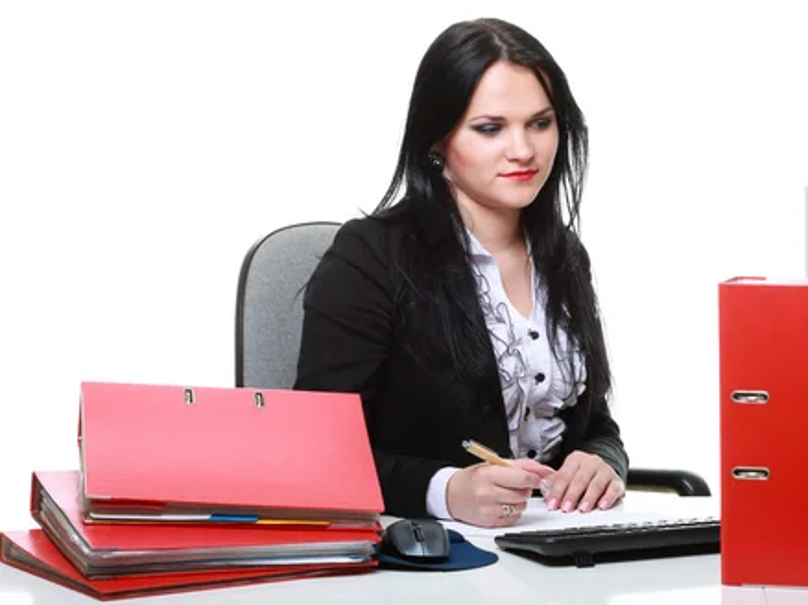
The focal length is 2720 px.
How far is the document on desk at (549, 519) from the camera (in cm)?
314.1
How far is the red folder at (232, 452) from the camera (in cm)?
292.7
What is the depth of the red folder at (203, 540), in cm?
284.6
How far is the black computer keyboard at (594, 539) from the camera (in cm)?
294.6
